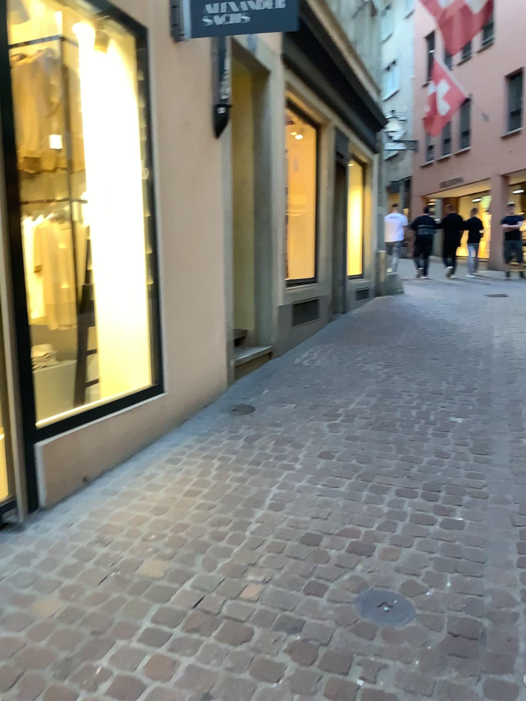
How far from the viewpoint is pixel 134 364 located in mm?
3754

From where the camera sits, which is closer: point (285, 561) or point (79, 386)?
point (285, 561)

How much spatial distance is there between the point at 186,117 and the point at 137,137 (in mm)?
651

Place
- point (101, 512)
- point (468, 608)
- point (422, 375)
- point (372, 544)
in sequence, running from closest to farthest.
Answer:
point (468, 608)
point (372, 544)
point (101, 512)
point (422, 375)

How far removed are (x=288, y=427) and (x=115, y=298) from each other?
55.2 inches

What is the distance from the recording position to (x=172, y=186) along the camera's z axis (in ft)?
12.9

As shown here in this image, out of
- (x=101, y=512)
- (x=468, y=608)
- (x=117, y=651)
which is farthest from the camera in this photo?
(x=101, y=512)

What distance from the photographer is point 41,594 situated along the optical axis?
205 centimetres

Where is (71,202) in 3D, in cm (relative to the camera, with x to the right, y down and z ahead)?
(-143, -105, 438)

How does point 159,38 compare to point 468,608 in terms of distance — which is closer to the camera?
point 468,608

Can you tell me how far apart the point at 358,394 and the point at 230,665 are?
3020 mm

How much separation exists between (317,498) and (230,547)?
59 cm

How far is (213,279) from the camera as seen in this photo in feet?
14.9

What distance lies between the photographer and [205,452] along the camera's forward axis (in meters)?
3.46

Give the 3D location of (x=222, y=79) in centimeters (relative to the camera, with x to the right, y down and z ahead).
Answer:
(-30, -197, 437)

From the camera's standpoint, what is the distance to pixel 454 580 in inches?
82.8

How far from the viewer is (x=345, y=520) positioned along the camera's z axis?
101 inches

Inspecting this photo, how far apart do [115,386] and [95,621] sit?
2.06 metres

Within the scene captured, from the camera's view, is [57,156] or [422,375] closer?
[57,156]

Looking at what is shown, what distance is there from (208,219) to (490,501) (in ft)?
9.02

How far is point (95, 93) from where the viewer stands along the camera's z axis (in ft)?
11.8

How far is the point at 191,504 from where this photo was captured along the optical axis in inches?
109

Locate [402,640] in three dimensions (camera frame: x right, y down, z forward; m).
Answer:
(0.44, 0.92, 1.80)
